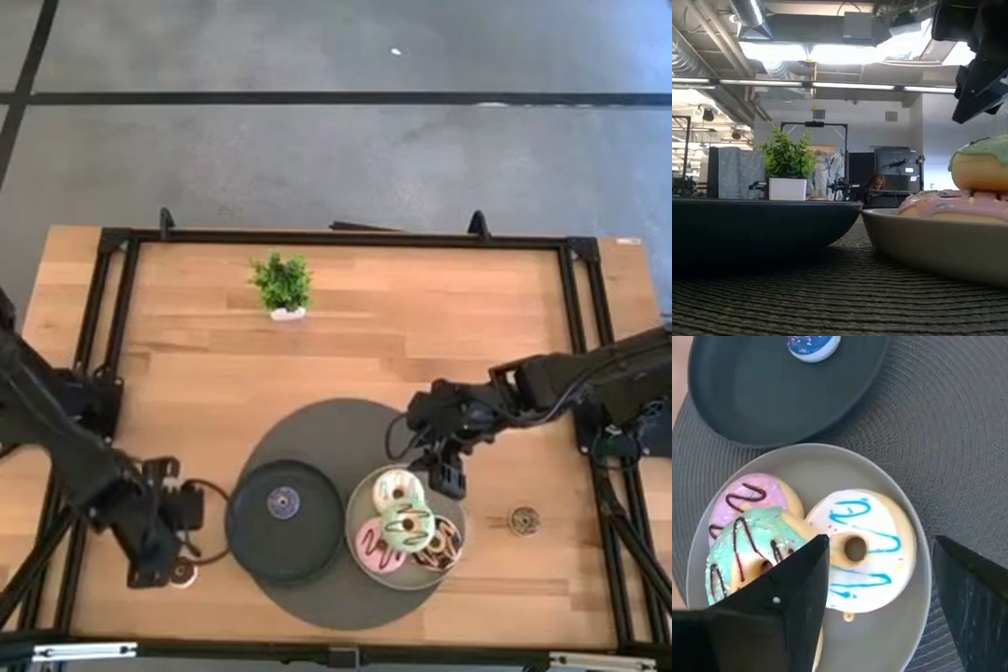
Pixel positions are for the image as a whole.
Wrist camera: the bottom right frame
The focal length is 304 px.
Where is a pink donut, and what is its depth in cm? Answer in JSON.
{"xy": [756, 497], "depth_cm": 22.4}
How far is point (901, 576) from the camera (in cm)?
18.4
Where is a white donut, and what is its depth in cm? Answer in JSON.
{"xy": [858, 552], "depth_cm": 20.2}
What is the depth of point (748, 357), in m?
0.296
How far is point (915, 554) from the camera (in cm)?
18.8
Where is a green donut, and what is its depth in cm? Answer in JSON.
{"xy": [756, 554], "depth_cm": 18.5}
